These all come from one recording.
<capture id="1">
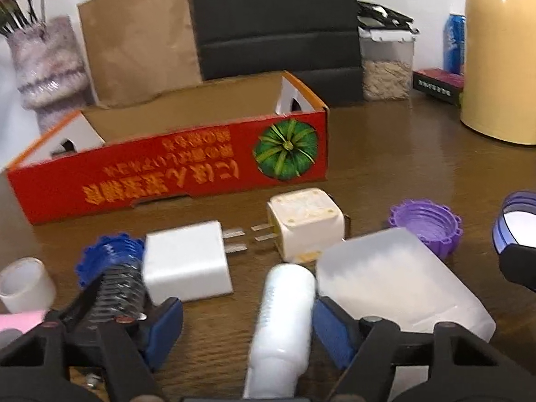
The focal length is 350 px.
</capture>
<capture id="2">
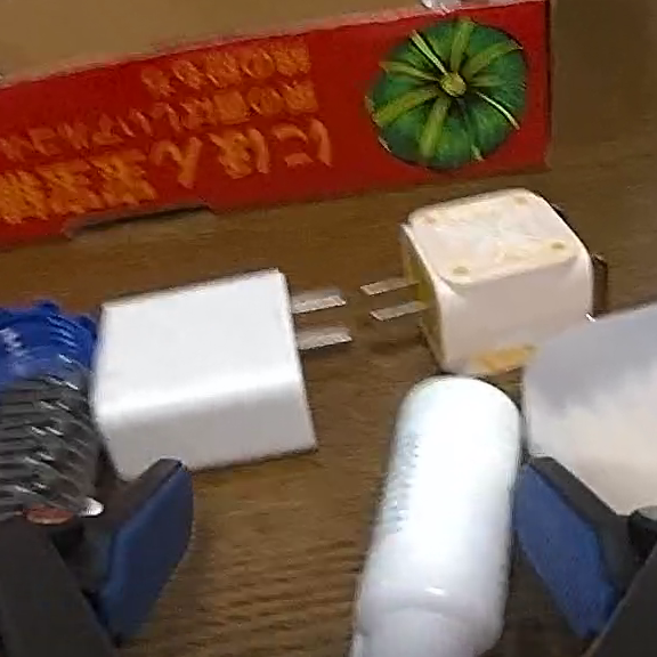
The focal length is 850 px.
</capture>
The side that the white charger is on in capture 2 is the left.
